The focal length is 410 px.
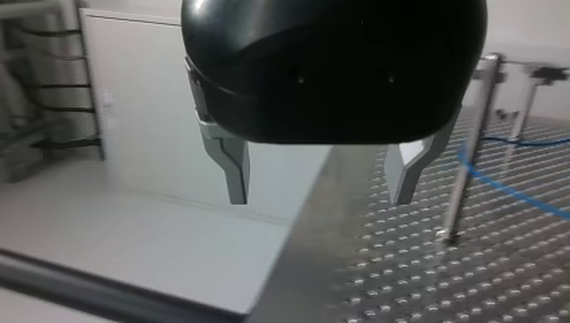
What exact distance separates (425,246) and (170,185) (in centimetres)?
141.8

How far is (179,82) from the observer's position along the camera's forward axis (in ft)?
4.654

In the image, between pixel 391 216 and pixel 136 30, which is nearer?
pixel 391 216

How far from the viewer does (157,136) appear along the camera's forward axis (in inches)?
60.89

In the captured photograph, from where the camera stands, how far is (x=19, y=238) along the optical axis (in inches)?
55.70

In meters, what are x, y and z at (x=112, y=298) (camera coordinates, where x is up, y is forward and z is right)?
(-0.093, 0.307, -0.133)

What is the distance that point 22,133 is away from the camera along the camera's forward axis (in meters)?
1.746

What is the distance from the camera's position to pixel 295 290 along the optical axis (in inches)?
11.23

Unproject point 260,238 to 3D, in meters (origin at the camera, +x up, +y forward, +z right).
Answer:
(-0.237, 1.497, -0.108)

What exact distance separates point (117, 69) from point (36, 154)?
699 millimetres

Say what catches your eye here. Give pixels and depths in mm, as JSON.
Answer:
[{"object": "upright post", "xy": [471, 147], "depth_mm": 319}]

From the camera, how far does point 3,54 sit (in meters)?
1.616

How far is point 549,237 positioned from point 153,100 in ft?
4.482

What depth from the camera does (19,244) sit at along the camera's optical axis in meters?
1.391

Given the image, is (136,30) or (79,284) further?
(136,30)

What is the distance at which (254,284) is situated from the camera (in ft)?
4.214

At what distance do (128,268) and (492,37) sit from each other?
1.365 m

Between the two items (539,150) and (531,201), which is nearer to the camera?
(531,201)
